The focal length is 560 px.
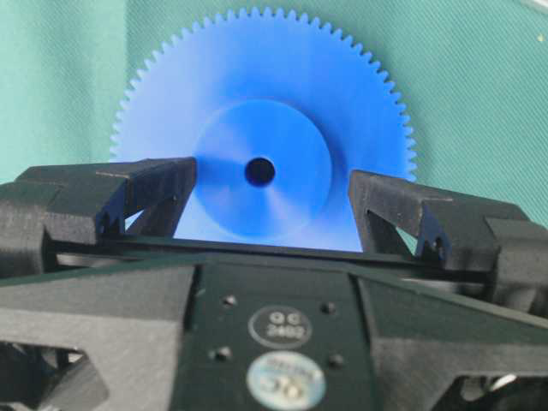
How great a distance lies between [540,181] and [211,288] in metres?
0.166

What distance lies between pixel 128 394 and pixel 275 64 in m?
0.137

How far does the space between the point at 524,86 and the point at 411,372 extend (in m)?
0.154

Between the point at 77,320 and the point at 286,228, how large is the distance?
12.2cm

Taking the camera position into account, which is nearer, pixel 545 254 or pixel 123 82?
pixel 545 254

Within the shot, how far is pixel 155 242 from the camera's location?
125mm

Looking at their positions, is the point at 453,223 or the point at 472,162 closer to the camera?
the point at 453,223

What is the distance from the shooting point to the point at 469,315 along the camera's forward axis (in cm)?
9.4

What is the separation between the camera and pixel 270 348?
0.080 metres

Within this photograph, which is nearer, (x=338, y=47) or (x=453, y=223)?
(x=453, y=223)

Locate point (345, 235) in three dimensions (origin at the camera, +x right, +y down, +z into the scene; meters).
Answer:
(0.028, 0.009, 0.209)

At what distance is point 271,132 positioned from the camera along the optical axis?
19.4 centimetres

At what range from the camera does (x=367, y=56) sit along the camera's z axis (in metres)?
0.193

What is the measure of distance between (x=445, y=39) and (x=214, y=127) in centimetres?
8.9

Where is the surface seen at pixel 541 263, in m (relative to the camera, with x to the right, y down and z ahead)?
(0.056, 0.010, 0.115)

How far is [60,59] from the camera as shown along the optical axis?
218 mm

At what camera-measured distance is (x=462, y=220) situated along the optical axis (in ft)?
0.408

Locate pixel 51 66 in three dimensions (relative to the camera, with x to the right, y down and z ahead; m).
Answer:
(-0.086, -0.058, 0.218)

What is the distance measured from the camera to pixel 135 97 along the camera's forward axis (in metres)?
0.199

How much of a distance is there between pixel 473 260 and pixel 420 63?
0.359 feet

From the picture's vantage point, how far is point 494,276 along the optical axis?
116mm
